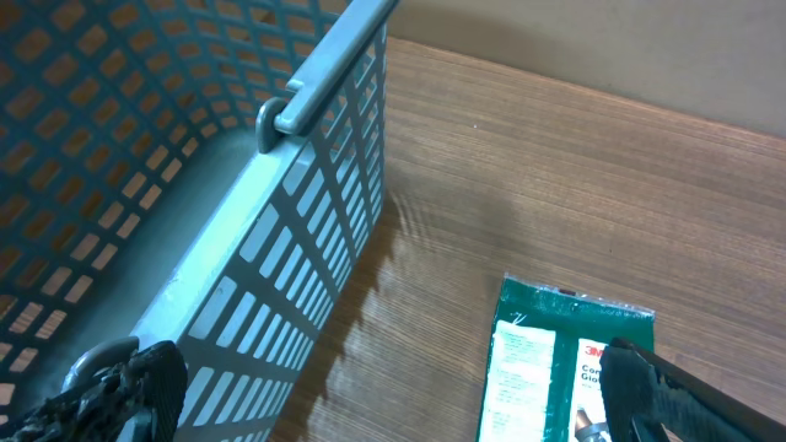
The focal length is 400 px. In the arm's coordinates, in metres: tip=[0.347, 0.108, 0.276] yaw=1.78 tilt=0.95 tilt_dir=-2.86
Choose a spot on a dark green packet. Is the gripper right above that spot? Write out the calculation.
Dark green packet: pixel (559, 370)
Where the gripper would land: (424, 414)
Offset right in the image ≈ 0.119 m
Offset up in the image ≈ 0.035 m
Image right, in the arm's axes = (cos(yaw), sin(yaw)) = (cos(1.78), sin(1.78)) = (-0.208, 0.978)
Image up, in the arm's axes = (-sin(yaw), cos(yaw)) = (-0.978, -0.208)
Move = offset right × image right + offset up × image up = 0.119 × (-0.208, 0.978) + 0.035 × (-0.978, -0.208) = (-0.059, 0.109) m
Target = tip + move = (0.347, 0.108) + (-0.059, 0.109) = (0.288, 0.217) m
Length of the move = √((-0.059)² + 0.109²) = 0.124 m
Lined up (within 0.02 m)? 0.124 ≥ 0.02, so no
